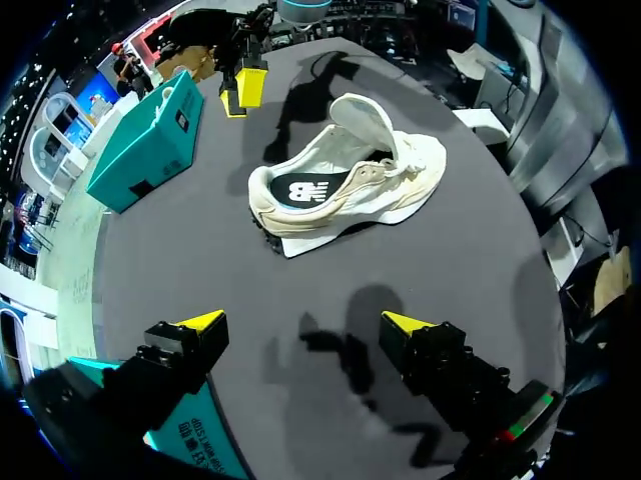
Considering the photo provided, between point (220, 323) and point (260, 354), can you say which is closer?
point (220, 323)

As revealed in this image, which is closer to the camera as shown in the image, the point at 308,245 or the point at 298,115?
the point at 308,245

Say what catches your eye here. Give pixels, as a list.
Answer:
- shoe (346, 174)

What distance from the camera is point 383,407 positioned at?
194mm

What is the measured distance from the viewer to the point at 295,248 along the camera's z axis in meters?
0.275

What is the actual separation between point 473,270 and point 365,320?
17.0 centimetres

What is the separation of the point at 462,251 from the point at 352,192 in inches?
7.39

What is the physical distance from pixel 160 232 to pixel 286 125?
1.121 feet

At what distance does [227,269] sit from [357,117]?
0.265m

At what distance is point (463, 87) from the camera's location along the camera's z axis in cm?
139.6

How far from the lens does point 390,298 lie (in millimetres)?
246

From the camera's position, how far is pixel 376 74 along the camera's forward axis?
0.435 metres

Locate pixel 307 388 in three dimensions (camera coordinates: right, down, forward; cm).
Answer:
(-0.7, 18.9, 22.0)

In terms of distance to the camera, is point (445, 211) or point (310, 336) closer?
point (310, 336)

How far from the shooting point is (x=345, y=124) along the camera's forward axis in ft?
0.662

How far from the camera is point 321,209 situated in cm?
21.3

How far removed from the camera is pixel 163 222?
359mm

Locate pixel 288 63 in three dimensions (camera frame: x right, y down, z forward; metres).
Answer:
(-0.084, -0.602, 0.536)
